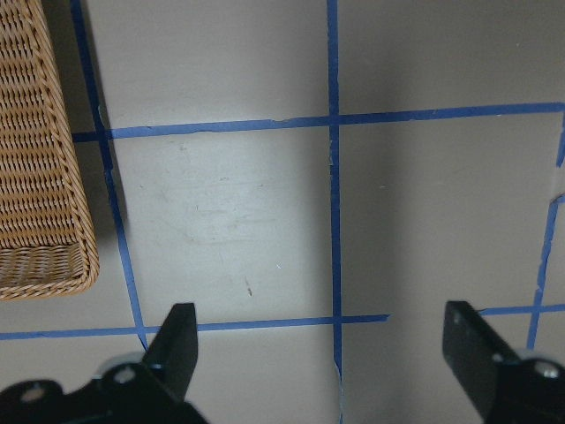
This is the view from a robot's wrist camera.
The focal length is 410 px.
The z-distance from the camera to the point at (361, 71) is 15.8 in.
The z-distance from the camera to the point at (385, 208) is 17.6 in.
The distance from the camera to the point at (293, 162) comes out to 16.9 in.
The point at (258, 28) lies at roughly 15.2 in from the camera.
